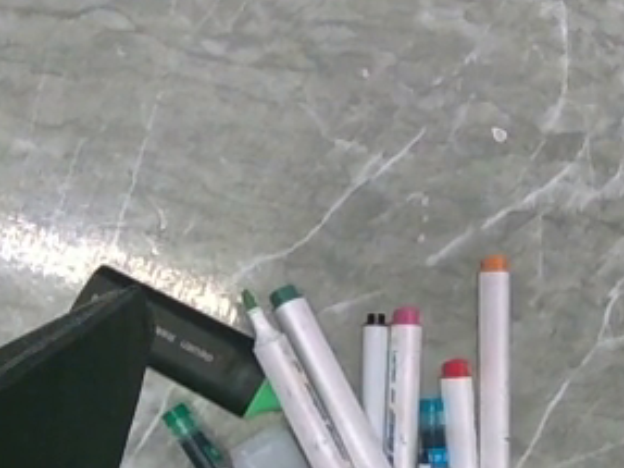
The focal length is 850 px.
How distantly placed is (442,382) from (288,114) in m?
0.126

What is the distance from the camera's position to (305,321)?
0.327 meters

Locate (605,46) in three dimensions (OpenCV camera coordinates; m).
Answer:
(0.137, -0.087, 0.381)

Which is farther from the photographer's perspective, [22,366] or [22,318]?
[22,318]

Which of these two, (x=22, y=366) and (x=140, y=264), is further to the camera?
(x=140, y=264)

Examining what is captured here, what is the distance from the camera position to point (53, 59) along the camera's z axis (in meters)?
0.345

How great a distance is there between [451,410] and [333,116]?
0.129 meters

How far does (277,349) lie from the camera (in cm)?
31.3

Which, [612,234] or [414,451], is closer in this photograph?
[414,451]

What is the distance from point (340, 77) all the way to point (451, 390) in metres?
0.138

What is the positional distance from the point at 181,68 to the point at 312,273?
0.098 meters

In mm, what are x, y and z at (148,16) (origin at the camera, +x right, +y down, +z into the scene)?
(-65, -88, 353)

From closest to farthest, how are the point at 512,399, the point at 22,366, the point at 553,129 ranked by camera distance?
1. the point at 22,366
2. the point at 512,399
3. the point at 553,129

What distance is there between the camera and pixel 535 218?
0.362 metres

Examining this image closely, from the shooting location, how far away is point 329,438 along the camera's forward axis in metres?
0.316

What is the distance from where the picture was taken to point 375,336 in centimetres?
33.6

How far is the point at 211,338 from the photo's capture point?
0.321 metres

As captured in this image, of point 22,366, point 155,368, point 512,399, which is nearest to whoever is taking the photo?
point 22,366

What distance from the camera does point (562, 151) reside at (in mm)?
369

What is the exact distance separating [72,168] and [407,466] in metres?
0.171

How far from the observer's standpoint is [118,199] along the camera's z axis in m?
0.339

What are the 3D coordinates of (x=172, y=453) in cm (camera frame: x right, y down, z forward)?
(-5.1, 8.1, 32.7)

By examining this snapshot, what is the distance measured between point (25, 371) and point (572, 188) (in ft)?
0.983
